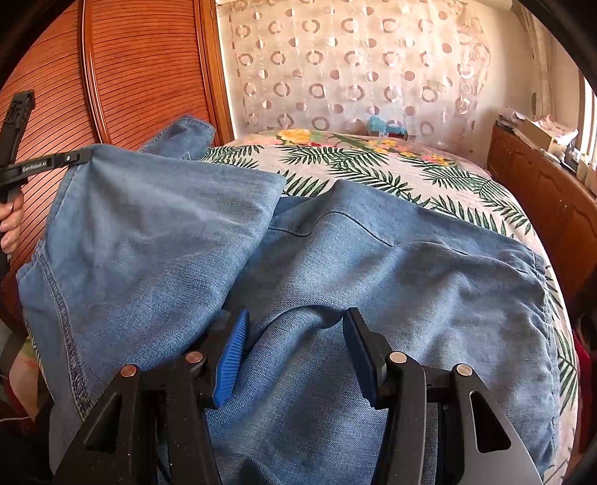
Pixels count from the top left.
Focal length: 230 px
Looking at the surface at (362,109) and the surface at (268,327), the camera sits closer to the surface at (268,327).
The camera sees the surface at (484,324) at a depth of 0.128 m.
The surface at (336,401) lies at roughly 0.096 m from the camera.
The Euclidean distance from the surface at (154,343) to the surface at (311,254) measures 0.110 m.
